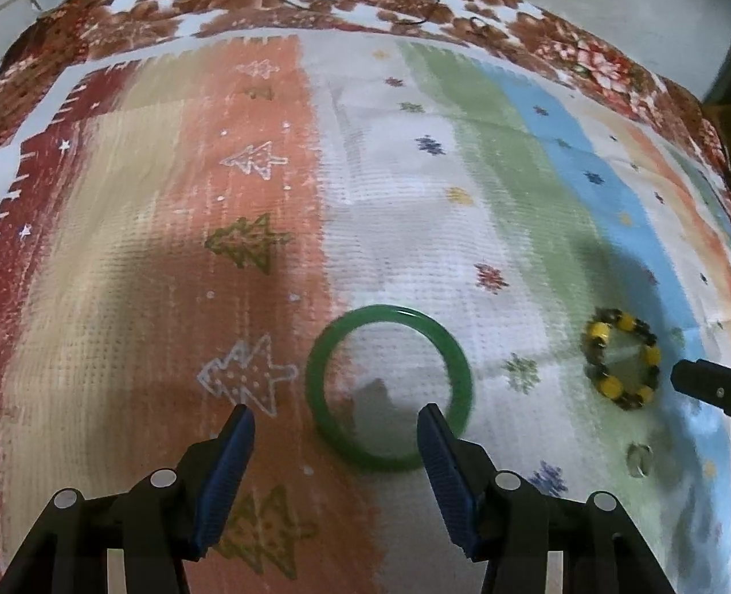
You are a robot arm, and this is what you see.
Operator: Depth estimate for the surface at (x=472, y=499), please. I need it in inches. No need to be exact.
Robot: 3
Operator: Depth estimate for the surface at (x=366, y=543), please. I need it in inches. No need to be exact.
Robot: 4
Operator: Depth estimate for the surface at (x=325, y=581), please. I need it in inches. No need to be exact.
Robot: 4
Operator: Depth estimate for the surface at (x=286, y=106), please. I need it in inches. No need to be exact.
Robot: 10
Operator: Depth estimate for the surface at (x=516, y=129), please. I need it in inches. No need to be exact.
Robot: 12
Operator: Depth estimate for the surface at (x=71, y=206), please. I need it in inches. No need to be exact.
Robot: 6
